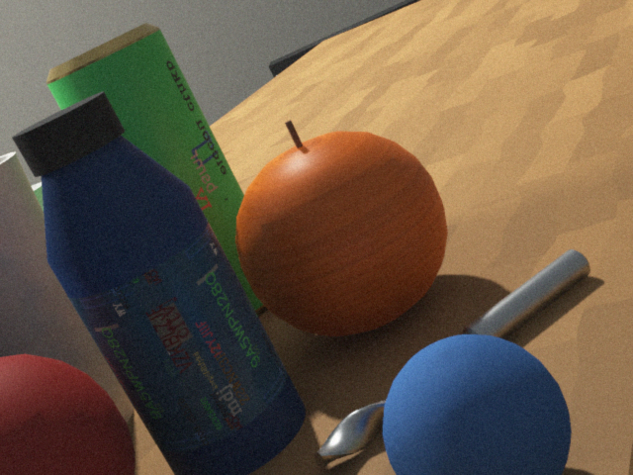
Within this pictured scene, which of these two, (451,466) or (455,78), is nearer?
(451,466)

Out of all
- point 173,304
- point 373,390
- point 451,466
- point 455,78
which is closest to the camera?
point 451,466

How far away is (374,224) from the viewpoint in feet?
0.949

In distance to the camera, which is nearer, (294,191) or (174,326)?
(174,326)

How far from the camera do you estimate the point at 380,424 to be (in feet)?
0.846

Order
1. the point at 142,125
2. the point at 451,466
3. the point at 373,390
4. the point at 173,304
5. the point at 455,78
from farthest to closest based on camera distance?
the point at 455,78
the point at 142,125
the point at 373,390
the point at 173,304
the point at 451,466

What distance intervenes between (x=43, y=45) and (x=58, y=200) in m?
3.458

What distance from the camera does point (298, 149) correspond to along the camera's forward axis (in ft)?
1.025

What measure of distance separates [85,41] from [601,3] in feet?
10.444

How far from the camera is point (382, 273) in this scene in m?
0.293

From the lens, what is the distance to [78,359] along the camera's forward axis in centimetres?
33.2

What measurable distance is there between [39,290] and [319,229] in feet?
0.361

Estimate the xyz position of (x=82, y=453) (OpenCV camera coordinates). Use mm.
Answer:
(-64, 59, 240)

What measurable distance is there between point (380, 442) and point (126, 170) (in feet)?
0.356

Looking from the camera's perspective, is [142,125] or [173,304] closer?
[173,304]

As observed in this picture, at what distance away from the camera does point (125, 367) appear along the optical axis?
0.264 m

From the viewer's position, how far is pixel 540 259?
0.318 m

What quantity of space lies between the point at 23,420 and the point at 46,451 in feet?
0.035

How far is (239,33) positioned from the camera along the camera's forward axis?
3.980 meters

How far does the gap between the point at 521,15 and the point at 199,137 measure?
491mm

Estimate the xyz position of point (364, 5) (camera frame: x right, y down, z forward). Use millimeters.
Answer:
(240, -1161, 4385)

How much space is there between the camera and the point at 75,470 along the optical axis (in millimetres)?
237

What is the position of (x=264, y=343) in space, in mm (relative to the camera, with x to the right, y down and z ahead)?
(-17, 34, 279)
